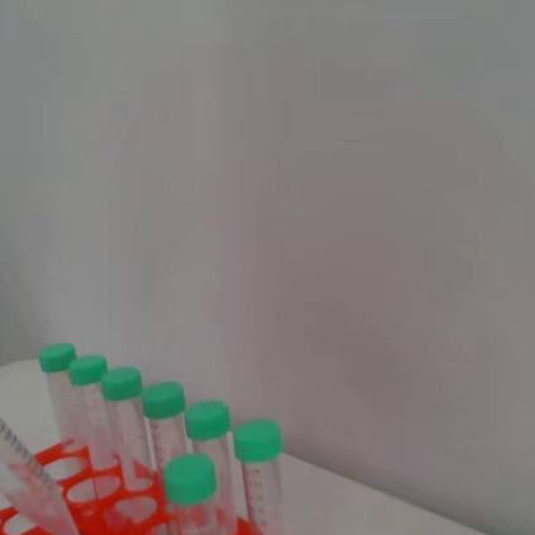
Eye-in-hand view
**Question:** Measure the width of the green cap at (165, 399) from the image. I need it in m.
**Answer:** about 0.022 m

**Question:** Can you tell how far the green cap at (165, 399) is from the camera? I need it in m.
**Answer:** about 0.417 m

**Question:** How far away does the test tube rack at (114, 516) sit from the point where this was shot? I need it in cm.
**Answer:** about 45.4 cm

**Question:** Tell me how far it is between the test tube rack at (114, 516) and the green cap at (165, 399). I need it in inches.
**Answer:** about 3.6 in

